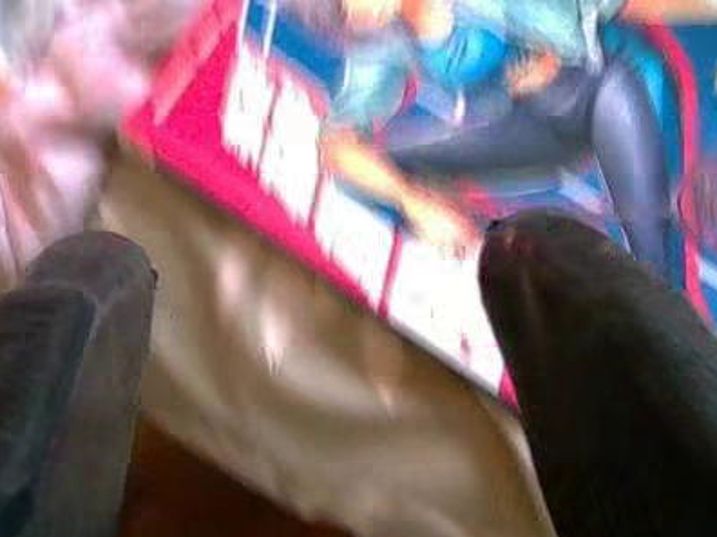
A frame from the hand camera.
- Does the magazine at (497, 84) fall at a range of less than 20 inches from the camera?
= Yes.
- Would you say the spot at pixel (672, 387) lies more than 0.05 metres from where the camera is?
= Yes.
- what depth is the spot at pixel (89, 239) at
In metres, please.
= 0.087
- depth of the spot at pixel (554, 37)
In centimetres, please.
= 29.8
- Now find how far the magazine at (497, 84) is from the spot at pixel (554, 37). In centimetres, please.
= 3.2
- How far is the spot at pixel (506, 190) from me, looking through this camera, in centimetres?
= 28.5
